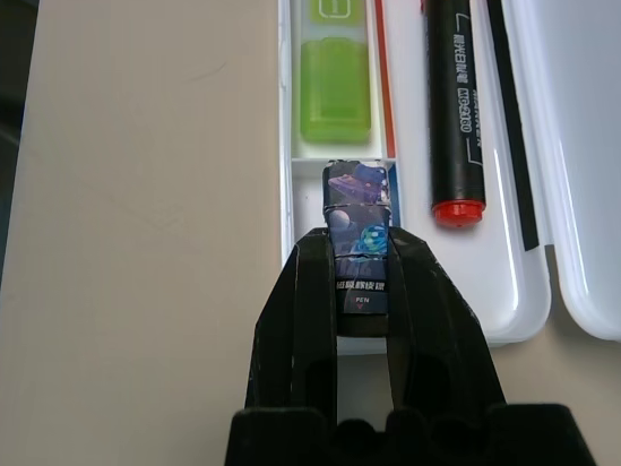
sensor-to-pixel x=457, y=126 distance:
15.4 cm
pixel x=92, y=350 range from camera:
15.5 cm
pixel x=32, y=199 distance from lens:
16.5 cm
